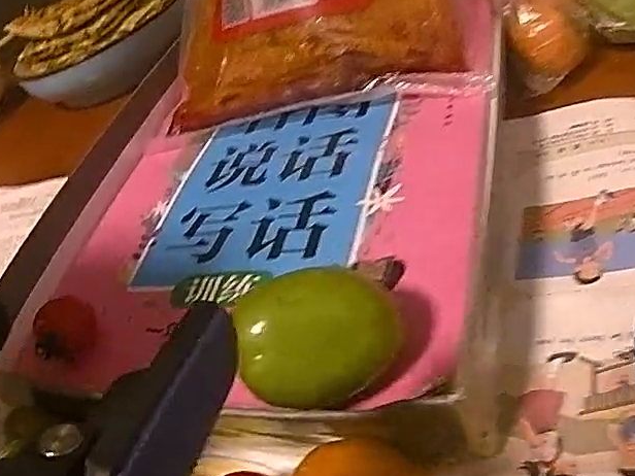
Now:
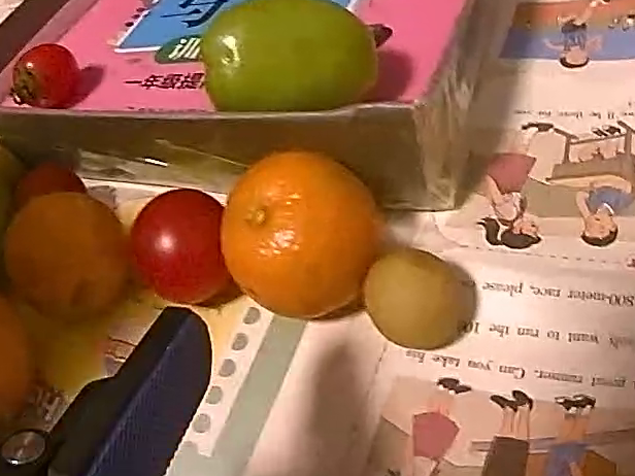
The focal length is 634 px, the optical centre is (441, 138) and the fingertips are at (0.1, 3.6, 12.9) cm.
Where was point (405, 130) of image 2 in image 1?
[445, 416]
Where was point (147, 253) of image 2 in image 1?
out of view
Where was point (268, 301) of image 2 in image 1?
out of view
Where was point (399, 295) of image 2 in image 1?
out of view
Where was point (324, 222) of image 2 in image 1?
out of view
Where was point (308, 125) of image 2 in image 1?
[351, 419]
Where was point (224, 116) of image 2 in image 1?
[267, 413]
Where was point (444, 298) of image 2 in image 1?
out of view
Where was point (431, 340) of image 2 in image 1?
out of view
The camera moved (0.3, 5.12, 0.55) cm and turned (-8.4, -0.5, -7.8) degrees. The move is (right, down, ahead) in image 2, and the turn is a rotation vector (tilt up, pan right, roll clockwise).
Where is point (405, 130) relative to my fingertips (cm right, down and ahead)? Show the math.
In image 1: (445, 416)
Lens distortion: too large to triangulate
Depth ≈ 15.7 cm
Right of the camera = (x − centre x) × depth / focal length = (405 − 441) × 15.7 / 634 = -0.9 cm
Down from the camera = (y − centre y) × depth / focal length = (130 − 138) × 15.7 / 634 = -0.2 cm
Offset = (right, down, depth) − fingertips = (-0.9, -0.2, 15.7) − (0.1, 3.6, 12.9) = (-1.0, -3.8, 2.8) cm
Would closing now pinch that exact spot? no
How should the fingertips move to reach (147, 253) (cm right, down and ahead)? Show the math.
In image 1: out of view, so can't triangulate
Depth ≈ 15.6 cm
Right of the camera ≈ -7.9 cm
Down from the camera ≈ 3.1 cm
Offset = (right, down, depth) − fingertips = (-7.9, 3.1, 15.6) − (0.1, 3.6, 12.9) = (-8.0, -0.5, 2.7) cm
Would closing now pinch that exact spot? no
